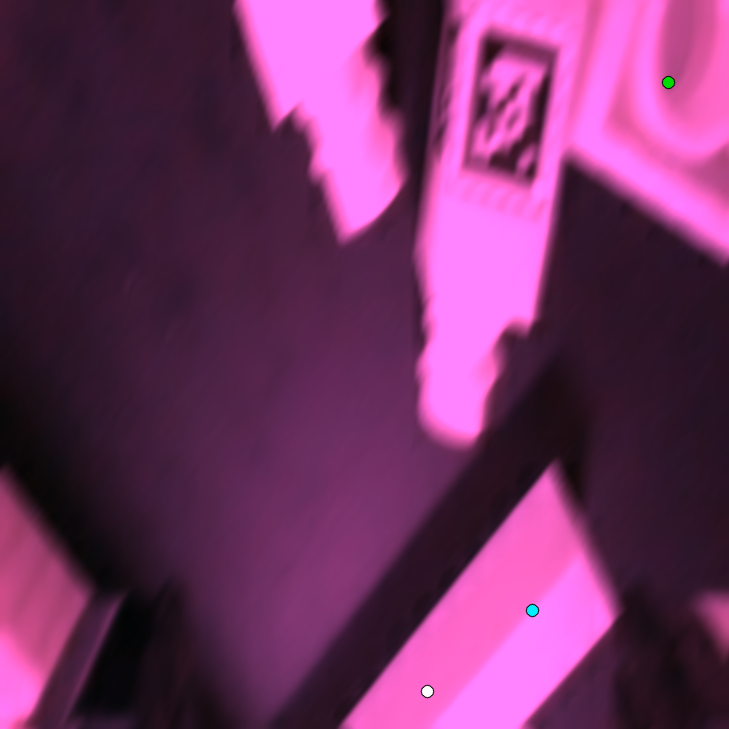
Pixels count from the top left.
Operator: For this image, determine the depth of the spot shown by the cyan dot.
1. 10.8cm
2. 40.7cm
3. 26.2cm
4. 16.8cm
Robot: 4
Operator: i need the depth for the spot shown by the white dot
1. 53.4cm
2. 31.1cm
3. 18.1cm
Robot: 3
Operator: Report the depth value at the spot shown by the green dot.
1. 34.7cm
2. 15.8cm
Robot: 2
